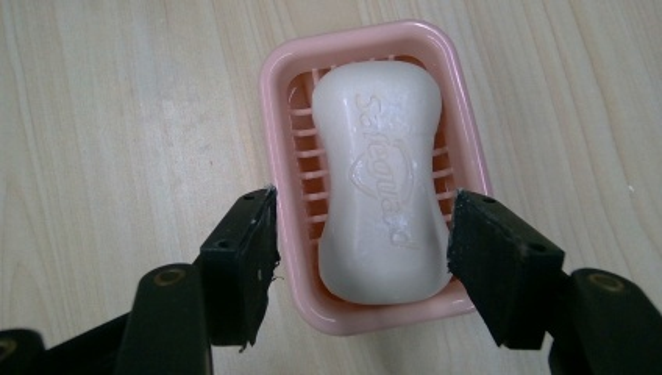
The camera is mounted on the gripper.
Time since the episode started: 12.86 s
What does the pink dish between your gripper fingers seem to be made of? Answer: It seems to be made of plastic.
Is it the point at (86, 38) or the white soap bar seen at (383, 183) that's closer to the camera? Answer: white soap bar seen at (383, 183)
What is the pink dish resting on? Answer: A light wood-grain surface.
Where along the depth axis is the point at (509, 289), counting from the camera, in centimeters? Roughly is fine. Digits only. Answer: 7
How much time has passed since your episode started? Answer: 12.86 seconds have passed since the episode started.
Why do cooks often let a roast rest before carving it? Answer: Resting helps the meat keep its juices when it is cut.
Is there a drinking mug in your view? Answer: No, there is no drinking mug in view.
